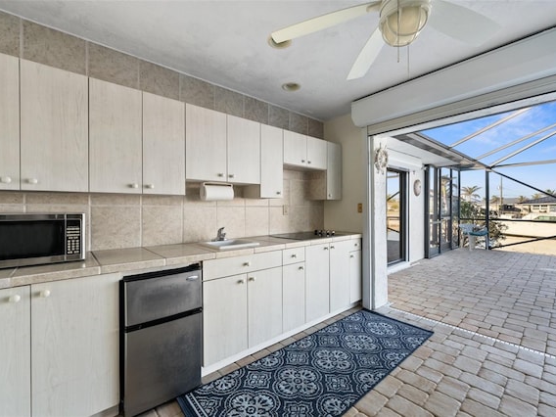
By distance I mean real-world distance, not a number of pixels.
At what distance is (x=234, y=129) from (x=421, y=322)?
9.67 ft

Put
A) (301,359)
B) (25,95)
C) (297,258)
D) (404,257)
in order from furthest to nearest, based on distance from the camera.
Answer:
(404,257), (297,258), (301,359), (25,95)

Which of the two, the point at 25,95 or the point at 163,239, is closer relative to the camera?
the point at 25,95

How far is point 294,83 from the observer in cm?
272

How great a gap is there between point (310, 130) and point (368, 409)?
319 cm

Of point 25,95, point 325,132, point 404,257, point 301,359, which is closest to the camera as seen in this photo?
point 25,95

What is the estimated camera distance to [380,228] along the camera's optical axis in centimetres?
334

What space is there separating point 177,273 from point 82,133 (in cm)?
115

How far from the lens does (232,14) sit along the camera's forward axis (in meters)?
1.73

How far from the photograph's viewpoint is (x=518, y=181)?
7031 millimetres

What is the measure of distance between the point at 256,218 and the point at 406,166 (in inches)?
154

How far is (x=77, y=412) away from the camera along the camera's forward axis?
143 cm

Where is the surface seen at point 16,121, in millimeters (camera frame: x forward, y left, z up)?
(1472, 1567, 518)

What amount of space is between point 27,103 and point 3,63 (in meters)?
0.23

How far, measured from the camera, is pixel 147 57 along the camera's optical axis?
2.20 metres

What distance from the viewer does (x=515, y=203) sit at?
7.33m

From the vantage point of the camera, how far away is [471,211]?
25.8ft

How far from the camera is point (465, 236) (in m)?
7.89

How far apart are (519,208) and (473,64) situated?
7254 millimetres

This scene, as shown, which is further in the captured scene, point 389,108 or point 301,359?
point 389,108

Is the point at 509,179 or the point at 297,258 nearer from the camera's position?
the point at 297,258

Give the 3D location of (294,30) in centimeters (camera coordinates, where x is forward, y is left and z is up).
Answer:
(124, -8, 87)

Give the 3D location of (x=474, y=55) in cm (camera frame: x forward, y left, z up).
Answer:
(224, -170, 133)
